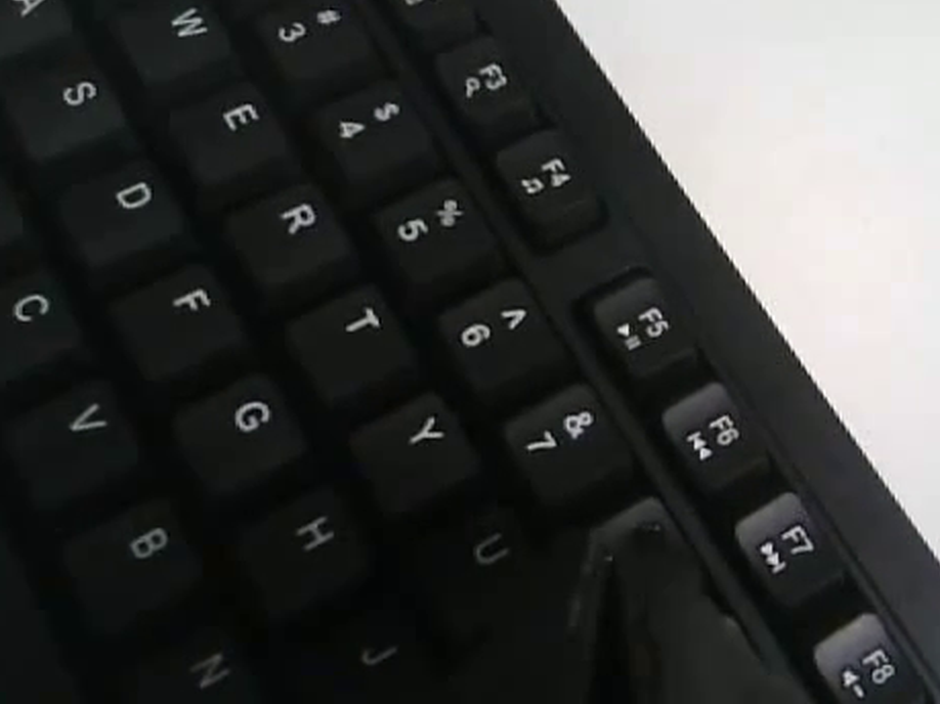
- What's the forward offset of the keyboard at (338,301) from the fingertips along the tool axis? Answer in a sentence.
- The keyboard lies ahead of the gripper tips, along the gripper axis, by 0.038 m.
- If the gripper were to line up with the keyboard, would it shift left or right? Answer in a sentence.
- Horizontally, the keyboard is offset from the gripper to the left.
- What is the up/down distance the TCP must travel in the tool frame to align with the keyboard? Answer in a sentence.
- In the wrist camera image, the vertical offset of the keyboard from the gripper's pointing line is 0.033 m up.
